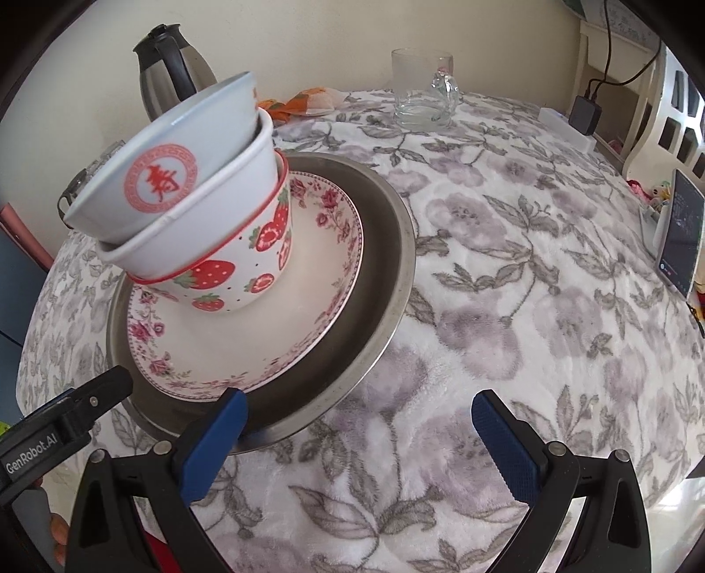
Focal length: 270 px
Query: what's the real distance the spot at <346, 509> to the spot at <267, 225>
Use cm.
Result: 16.4
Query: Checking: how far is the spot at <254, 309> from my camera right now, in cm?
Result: 17.1
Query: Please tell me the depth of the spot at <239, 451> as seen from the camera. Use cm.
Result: 9.7
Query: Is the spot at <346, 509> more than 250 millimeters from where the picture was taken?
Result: nope
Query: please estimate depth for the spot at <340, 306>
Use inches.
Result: 5.0
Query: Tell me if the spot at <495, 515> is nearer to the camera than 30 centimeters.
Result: yep
